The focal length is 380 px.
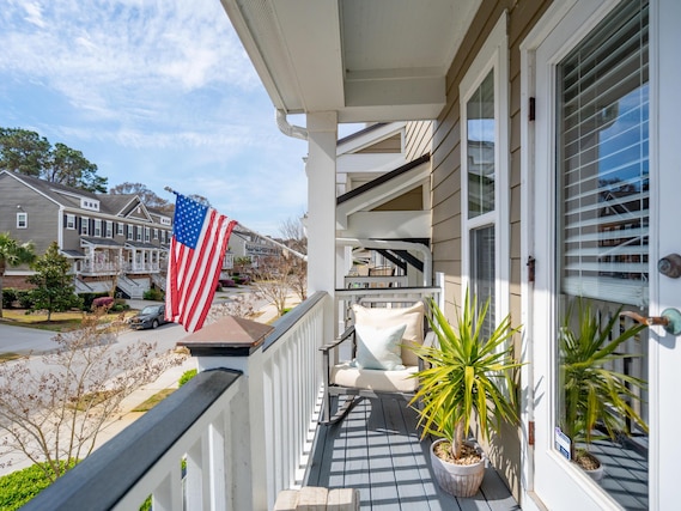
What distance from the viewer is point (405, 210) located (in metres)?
4.91

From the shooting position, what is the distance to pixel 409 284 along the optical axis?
5.80m

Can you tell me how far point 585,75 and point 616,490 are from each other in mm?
1508

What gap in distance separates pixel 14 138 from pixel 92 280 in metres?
17.8

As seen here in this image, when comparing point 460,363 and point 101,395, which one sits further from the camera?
point 101,395

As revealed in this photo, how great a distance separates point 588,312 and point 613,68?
88cm

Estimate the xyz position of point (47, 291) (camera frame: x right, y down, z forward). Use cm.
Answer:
(-1378, 169, 1776)

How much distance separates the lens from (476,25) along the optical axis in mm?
2533

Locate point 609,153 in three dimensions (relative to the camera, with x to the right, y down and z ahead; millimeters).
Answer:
(948, -358, 1359)

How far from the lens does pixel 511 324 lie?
2033mm

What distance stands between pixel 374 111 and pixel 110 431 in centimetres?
687

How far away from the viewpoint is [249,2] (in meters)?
2.12

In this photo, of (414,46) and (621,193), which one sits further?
(414,46)

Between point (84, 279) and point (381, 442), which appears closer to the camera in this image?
point (381, 442)

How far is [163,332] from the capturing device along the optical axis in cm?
1499

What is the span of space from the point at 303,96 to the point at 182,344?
2614mm

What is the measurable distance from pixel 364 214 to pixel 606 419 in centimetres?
333

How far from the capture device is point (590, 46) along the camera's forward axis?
1.46 metres

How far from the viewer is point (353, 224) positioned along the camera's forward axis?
14.6 feet

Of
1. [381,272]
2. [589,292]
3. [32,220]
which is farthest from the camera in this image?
[32,220]

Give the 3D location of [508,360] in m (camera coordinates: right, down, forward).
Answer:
(0.87, 0.55, 2.01)

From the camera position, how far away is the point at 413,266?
5.34 m

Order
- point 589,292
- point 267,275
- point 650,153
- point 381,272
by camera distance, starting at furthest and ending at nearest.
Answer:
1. point 267,275
2. point 381,272
3. point 589,292
4. point 650,153
